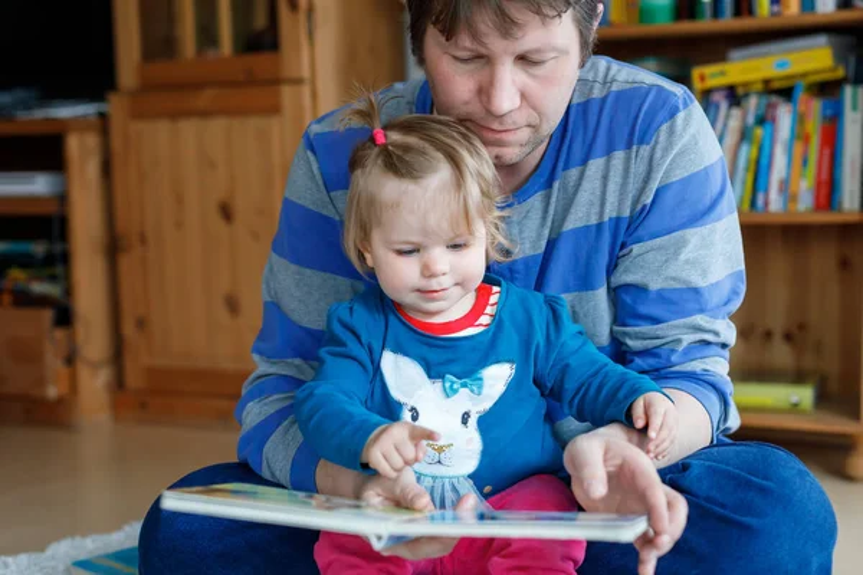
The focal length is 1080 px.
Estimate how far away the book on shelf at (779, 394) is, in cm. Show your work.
Opposite edges: (733, 394), (816, 396)
Physical span ≈ 17.7 cm
Span in pixels = √((816 − 733)² + (396 − 394)²) = 83 px
Depth = focal length × physical span ÷ span in pixels = 1080 × 17.7 ÷ 83 = 230.3 cm
